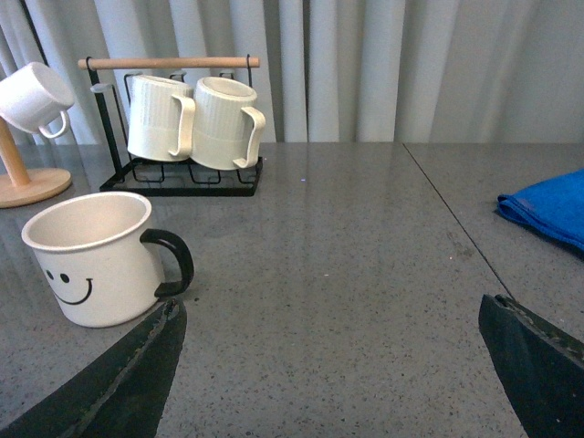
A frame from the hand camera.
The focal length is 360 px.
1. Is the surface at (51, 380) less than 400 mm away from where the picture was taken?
yes
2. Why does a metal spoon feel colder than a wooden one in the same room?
Metal conducts heat away from your skin faster than wood does, so it feels colder even at the same temperature.
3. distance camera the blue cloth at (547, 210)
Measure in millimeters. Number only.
426
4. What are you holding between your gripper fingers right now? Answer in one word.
Nothing
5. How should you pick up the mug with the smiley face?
Grip it gently by its black handle or around its body, and keep it level in case there is something inside.
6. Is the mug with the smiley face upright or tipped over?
It is standing upright on the table with its open top facing up.
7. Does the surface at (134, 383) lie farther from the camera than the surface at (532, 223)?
no
